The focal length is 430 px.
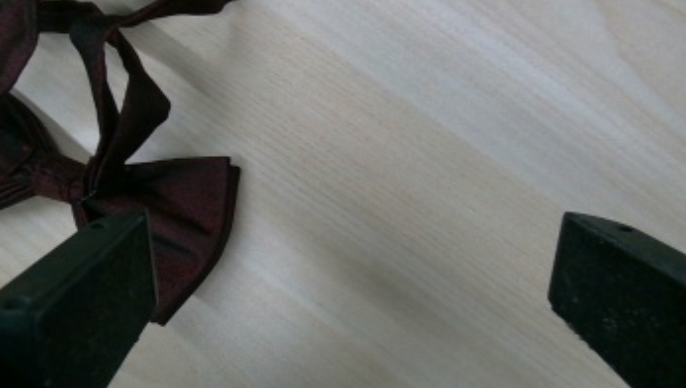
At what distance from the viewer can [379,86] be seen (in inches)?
6.11

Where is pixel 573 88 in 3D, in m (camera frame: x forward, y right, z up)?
(0.154, 0.079, 0.037)

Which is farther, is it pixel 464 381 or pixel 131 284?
pixel 464 381

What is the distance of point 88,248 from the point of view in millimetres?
71

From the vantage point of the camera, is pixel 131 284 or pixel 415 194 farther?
pixel 415 194

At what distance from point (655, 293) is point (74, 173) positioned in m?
0.158

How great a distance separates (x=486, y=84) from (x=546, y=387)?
109 millimetres

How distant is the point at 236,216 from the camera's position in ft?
0.513

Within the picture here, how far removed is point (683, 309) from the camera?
0.067 meters

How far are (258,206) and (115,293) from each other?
8.4 cm

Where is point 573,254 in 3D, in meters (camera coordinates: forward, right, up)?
(0.088, 0.045, -0.012)

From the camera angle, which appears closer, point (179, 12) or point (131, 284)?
point (131, 284)

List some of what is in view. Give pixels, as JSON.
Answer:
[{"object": "bow tie", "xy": [44, 149]}]

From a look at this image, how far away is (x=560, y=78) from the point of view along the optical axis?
6.05 inches

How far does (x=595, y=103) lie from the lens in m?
0.154

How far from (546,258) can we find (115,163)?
5.85 inches

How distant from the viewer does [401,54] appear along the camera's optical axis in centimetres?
15.5

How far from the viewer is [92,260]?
0.068 meters
